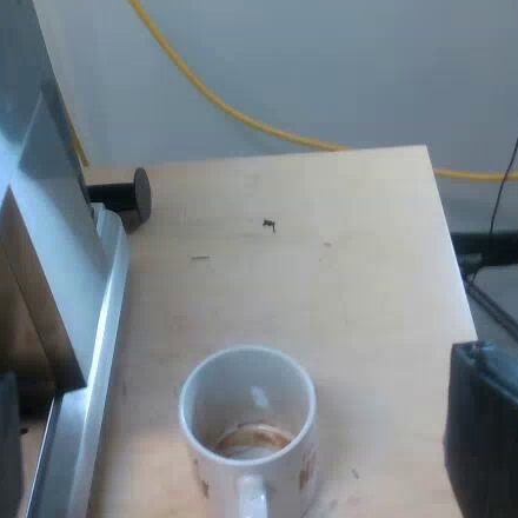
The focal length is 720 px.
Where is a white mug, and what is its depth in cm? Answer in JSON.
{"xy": [248, 399], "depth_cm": 47.4}
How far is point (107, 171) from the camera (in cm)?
72.0
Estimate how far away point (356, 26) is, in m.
1.116
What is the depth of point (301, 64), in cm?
117.1
